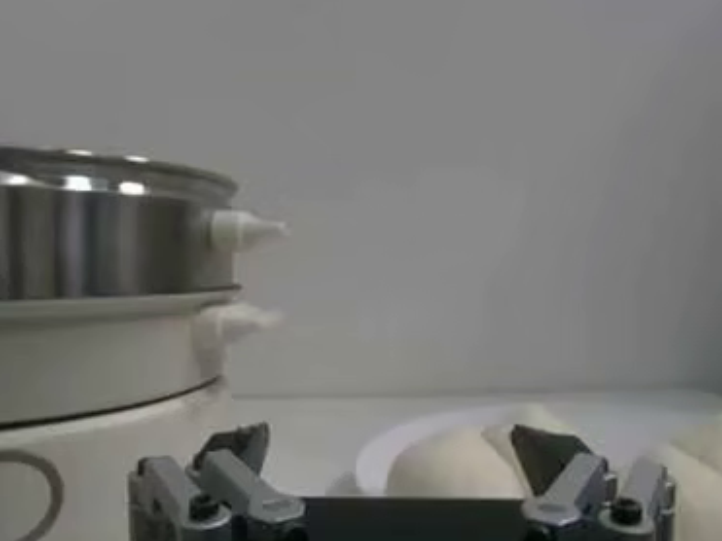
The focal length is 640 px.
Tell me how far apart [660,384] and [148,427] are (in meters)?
0.65

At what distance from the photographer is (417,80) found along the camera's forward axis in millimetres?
734

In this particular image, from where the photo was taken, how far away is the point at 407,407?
2.346ft

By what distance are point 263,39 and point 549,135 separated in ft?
1.14

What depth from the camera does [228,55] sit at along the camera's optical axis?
2.408 ft

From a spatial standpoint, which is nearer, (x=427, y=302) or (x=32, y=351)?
(x=32, y=351)

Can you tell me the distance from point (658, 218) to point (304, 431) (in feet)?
1.58

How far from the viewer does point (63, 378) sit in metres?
0.32

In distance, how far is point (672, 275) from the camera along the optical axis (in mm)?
759

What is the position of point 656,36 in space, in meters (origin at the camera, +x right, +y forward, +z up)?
(0.343, 0.740, 0.271)

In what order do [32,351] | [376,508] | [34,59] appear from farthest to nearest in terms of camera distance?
[34,59], [32,351], [376,508]

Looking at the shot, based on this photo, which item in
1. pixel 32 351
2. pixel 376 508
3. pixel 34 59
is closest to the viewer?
pixel 376 508

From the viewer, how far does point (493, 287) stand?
762mm

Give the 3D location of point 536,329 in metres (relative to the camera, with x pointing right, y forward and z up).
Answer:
(0.212, 0.767, -0.072)

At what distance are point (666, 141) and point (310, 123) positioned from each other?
41.7 centimetres

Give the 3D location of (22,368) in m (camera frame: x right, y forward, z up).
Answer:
(-0.163, 0.304, -0.047)

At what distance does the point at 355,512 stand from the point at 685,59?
760mm

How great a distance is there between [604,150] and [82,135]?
0.61 meters

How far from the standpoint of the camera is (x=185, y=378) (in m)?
0.38

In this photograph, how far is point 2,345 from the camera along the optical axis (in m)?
0.30

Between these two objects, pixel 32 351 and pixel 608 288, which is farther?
pixel 608 288

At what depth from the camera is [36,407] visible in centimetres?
30.9

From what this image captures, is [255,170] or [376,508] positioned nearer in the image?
[376,508]
